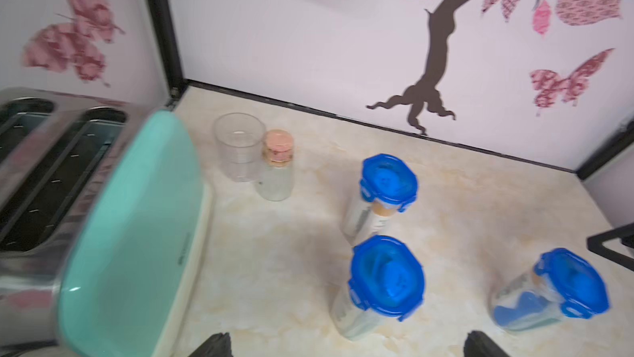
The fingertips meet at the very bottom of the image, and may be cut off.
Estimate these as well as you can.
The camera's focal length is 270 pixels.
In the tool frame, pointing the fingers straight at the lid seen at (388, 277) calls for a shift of 1.9 inches to the right and 4.5 inches down.
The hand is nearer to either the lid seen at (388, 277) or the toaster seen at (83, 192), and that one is the lid.
